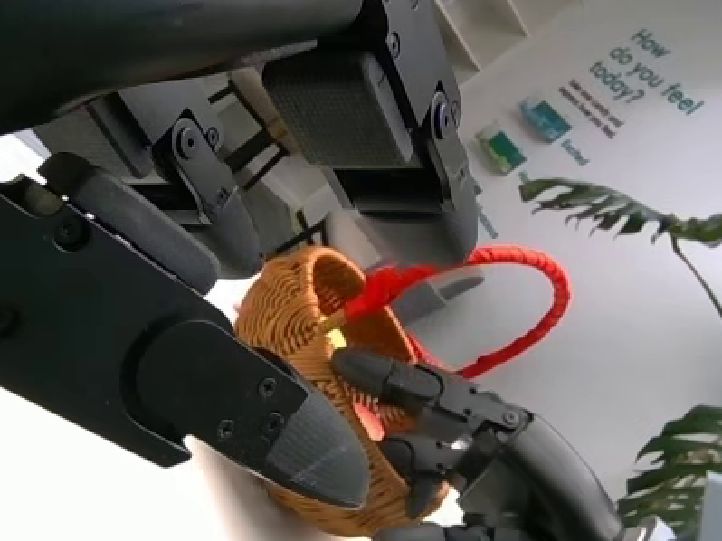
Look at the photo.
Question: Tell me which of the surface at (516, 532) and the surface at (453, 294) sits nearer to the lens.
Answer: surface at (516, 532)

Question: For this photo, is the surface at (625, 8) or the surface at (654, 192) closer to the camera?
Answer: surface at (654, 192)

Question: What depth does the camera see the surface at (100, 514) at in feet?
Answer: 1.0

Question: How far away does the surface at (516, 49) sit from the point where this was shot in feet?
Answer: 13.3

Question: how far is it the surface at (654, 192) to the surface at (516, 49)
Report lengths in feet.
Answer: 4.5

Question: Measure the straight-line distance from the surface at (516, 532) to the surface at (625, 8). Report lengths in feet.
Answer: 13.0

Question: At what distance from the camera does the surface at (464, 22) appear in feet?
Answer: 13.7

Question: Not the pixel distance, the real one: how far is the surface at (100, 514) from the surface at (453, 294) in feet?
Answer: 10.0

